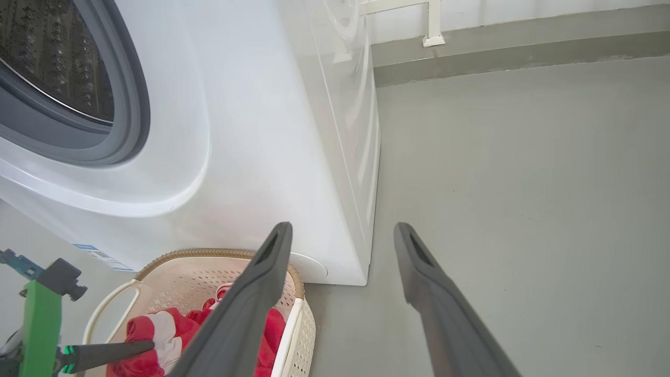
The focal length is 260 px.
What's the distance to the spot at pixel column 595, row 153 from the camera position in mm? Leave out the unit.
535

What's the distance to the spot at pixel column 236, row 82 from the camera position in mm? Leave out the unit.
192

What's the distance to the spot at pixel column 143, row 256 from the camera position in mm? Leave out the unit.
493

What's the distance to the spot at pixel column 244, row 50 from the camera position in mm? Leave out the unit.
173

What's the distance to the spot at pixel column 427, row 161 from the camera position in mm? Leave out the unit.
641

What's the distance to the spot at pixel column 189, row 13 from the camera position in mm? Leave out the unit.
161

Given 250 mm, is the spot at pixel column 369, row 337 nearer the camera than that?
No.

distance the spot at pixel column 369, row 337 and the spot at pixel column 427, row 161
Measure in mm. Leave out the unit.
439

